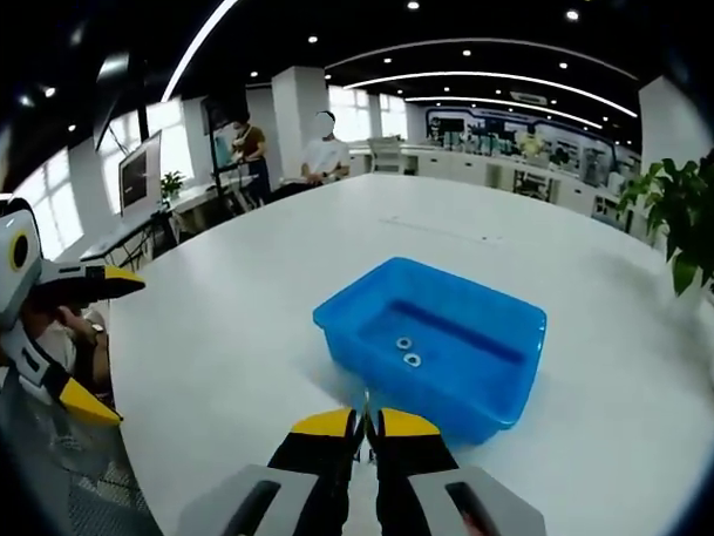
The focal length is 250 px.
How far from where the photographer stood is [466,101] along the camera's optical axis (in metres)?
4.447

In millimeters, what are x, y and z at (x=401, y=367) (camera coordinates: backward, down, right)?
(-146, 63, 28)

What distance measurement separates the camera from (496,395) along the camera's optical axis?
158mm

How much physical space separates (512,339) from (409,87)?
6045 mm

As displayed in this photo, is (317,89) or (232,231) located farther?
(317,89)

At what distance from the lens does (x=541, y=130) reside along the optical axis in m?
3.161

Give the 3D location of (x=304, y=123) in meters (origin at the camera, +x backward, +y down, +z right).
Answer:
(-3.133, -2.121, -0.774)

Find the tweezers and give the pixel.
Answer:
(366, 402)

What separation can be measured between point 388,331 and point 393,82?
19.010 ft

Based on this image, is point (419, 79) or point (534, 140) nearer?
point (534, 140)

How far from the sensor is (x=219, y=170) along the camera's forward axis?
1.439 meters

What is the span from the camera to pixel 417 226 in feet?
1.588

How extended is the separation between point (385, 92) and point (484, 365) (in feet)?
20.754

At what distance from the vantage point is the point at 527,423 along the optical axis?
13.2cm

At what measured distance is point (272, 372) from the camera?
0.680ft

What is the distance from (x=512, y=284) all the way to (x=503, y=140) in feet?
16.372

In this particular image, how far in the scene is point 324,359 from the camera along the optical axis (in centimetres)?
21.9

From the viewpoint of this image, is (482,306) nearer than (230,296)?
Yes
